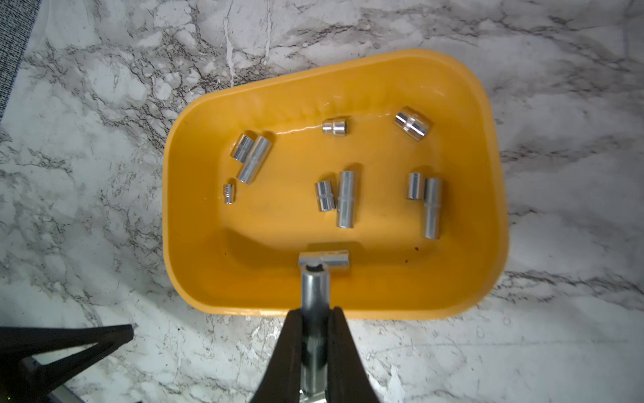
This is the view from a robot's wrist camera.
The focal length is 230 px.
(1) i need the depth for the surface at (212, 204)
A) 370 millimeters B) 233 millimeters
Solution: B)
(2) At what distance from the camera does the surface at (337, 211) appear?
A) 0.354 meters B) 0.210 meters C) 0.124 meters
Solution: B)
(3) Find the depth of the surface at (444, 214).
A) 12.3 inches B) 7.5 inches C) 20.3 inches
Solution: B)
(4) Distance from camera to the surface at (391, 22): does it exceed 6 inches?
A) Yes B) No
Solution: A)
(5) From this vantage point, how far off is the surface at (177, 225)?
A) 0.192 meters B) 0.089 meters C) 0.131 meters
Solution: A)
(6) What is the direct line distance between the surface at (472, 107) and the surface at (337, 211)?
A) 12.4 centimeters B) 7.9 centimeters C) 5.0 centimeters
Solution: A)
